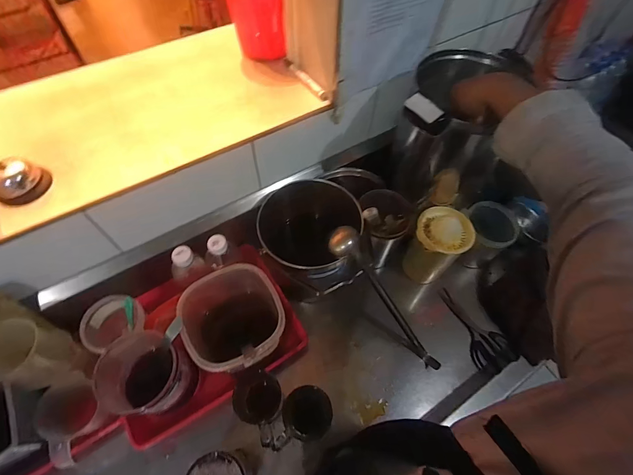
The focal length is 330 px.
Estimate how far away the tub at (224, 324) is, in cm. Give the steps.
Endpoints: (233, 263), (233, 373)
True size ≈ 20.1 cm
Apparent size = 373 − 263 = 110 px
Distance = focal length × true size ÷ apparent size = 330 × 20.1 ÷ 110 = 60.3 cm
